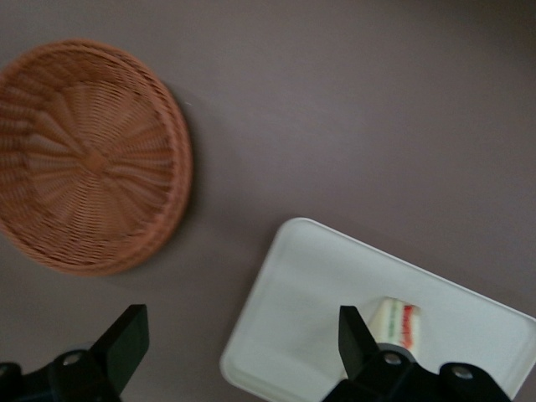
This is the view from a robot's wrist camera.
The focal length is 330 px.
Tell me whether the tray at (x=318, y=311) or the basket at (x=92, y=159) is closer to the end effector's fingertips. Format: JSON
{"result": "tray"}

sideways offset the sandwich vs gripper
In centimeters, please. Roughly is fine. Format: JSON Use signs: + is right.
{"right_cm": 19}

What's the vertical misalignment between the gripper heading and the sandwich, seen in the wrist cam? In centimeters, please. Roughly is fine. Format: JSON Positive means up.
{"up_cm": -15}

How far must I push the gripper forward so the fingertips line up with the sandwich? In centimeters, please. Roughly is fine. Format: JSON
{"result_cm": 25}

